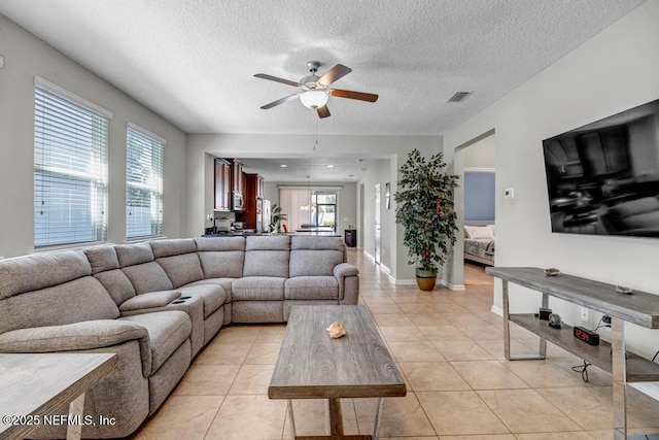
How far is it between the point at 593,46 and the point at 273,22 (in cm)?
254

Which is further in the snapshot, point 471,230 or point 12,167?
point 471,230

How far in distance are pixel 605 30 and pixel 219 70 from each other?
329cm

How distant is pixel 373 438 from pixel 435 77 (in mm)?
3183

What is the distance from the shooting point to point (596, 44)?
2.33 m

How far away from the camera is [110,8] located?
2.06 m

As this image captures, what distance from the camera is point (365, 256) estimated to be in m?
9.20

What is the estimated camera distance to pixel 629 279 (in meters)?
2.06

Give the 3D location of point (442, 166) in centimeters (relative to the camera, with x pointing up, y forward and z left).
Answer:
(89, 489, -188)

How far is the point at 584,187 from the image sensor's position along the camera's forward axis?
7.52ft

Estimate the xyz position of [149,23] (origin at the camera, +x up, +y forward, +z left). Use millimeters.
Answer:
(1489, 2225, 1360)

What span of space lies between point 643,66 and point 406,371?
9.01ft

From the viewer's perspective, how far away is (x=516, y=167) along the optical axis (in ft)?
10.8

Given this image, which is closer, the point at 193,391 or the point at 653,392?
the point at 653,392

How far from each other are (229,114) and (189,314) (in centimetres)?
288

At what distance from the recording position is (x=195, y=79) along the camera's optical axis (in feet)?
10.3

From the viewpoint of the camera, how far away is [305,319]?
2205 millimetres

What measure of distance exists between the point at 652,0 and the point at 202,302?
4055 millimetres

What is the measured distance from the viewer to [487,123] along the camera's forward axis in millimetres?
3887

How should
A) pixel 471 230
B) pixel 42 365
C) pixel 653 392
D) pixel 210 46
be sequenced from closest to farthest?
pixel 42 365
pixel 653 392
pixel 210 46
pixel 471 230

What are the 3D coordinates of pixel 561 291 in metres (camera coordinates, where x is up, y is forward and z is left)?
(-0.46, 1.92, -1.52)

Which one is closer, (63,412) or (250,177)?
(63,412)

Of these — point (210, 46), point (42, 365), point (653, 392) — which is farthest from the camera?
point (210, 46)
